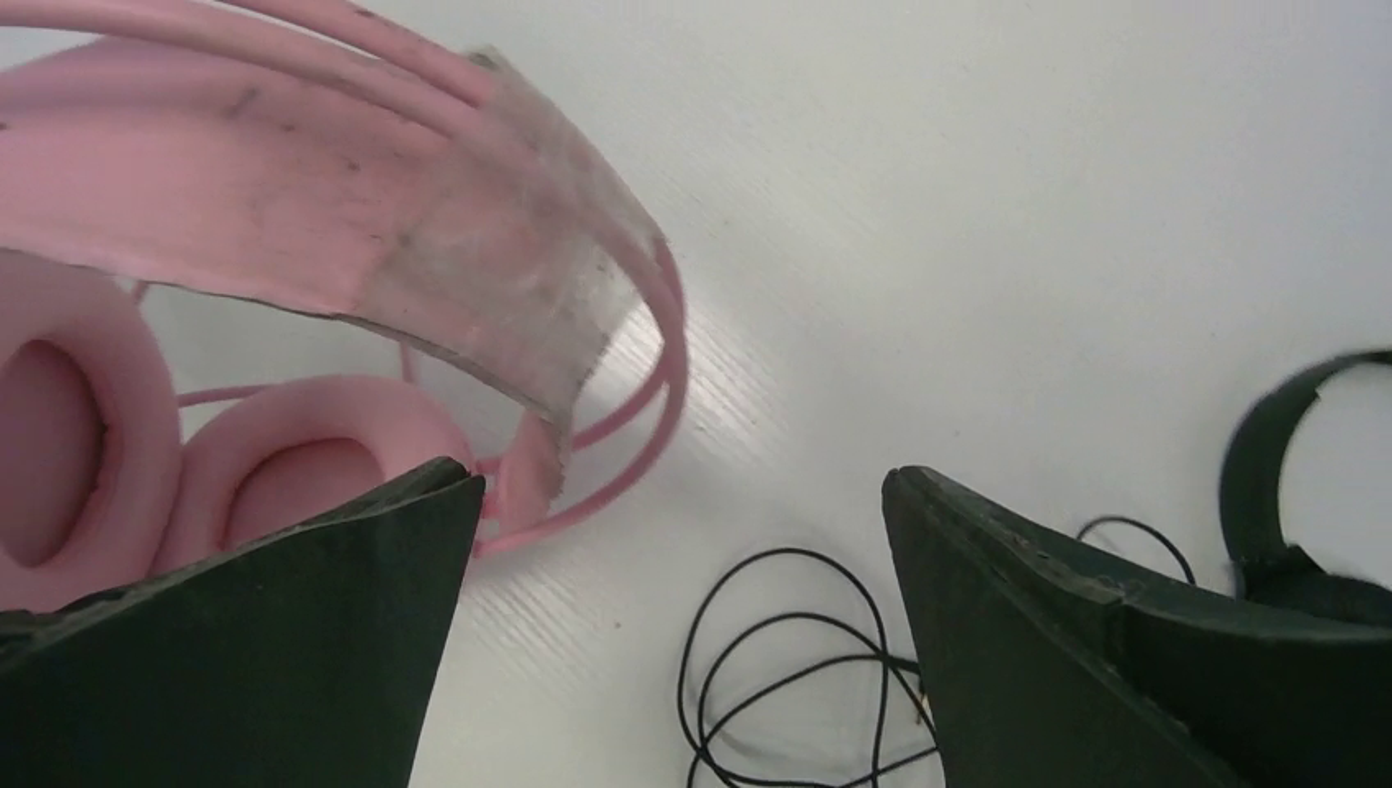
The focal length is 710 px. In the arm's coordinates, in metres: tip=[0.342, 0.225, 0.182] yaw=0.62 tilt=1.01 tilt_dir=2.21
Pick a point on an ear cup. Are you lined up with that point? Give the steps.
Ear cup: at (320, 435)
Spot straight below the gripper: (693, 482)
Error right in the picture ≈ -0.123 m
Error up in the picture ≈ 0.014 m
Picture right, in the arm's axes = (cos(yaw), sin(yaw)) = (cos(0.62), sin(0.62)) = (0.814, 0.581)
Picture up, in the arm's axes = (-sin(yaw), cos(yaw)) = (-0.581, 0.814)
Move = error right × picture right + error up × picture up = -0.123 × (0.814, 0.581) + 0.014 × (-0.581, 0.814) = (-0.108, -0.060) m
Goal = tip + move = (0.342, 0.225) + (-0.108, -0.060) = (0.234, 0.165) m
Distance to move = √((-0.108)² + (-0.060)²) = 0.124 m
Lined up (within 0.02 m)? 0.124 ≥ 0.02, so no
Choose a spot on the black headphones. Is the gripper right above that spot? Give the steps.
Black headphones: at (1282, 581)
Spot straight below the gripper: (693, 482)
Error right in the picture ≈ 0.245 m
Error up in the picture ≈ -0.039 m
Picture right, in the arm's axes = (cos(yaw), sin(yaw)) = (cos(0.62), sin(0.62)) = (0.814, 0.581)
Picture up, in the arm's axes = (-sin(yaw), cos(yaw)) = (-0.581, 0.814)
Move = error right × picture right + error up × picture up = 0.245 × (0.814, 0.581) + (-0.039) × (-0.581, 0.814) = (0.222, 0.111) m
Goal = tip + move = (0.342, 0.225) + (0.222, 0.111) = (0.564, 0.336) m
Distance to move = √(0.222² + 0.111²) = 0.248 m
Lined up (within 0.02 m)? 0.248 ≥ 0.02, so no
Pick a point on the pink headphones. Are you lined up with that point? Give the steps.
Pink headphones: at (228, 151)
Spot straight below the gripper: (693, 482)
Error right in the picture ≈ -0.060 m
Error up in the picture ≈ 0.044 m
Picture right, in the arm's axes = (cos(yaw), sin(yaw)) = (cos(0.62), sin(0.62)) = (0.814, 0.581)
Picture up, in the arm's axes = (-sin(yaw), cos(yaw)) = (-0.581, 0.814)
Move = error right × picture right + error up × picture up = -0.060 × (0.814, 0.581) + 0.044 × (-0.581, 0.814) = (-0.074, 0.001) m
Goal = tip + move = (0.342, 0.225) + (-0.074, 0.001) = (0.268, 0.226) m
Distance to move = √((-0.074)² + 0.001²) = 0.074 m
Lined up (within 0.02 m)? 0.074 ≥ 0.02, so no
